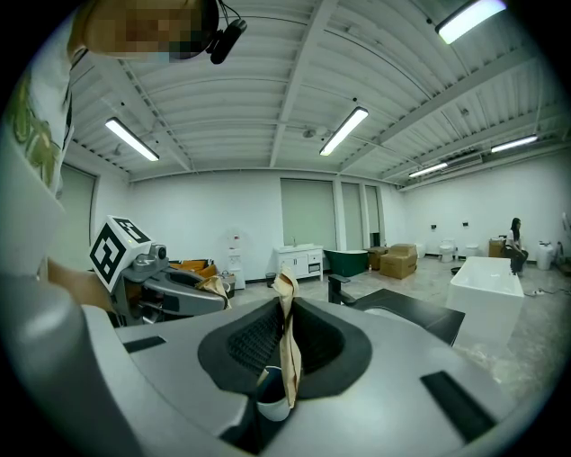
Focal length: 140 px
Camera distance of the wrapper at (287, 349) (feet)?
It's 0.3 feet away.
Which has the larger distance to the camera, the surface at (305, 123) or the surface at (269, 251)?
The more distant is the surface at (269, 251).
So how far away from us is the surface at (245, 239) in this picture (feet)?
The surface at (245, 239) sits about 10.9 feet away.
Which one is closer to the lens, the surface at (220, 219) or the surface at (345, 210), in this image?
The surface at (220, 219) is closest.
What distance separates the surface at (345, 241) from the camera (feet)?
About 12.9 feet.
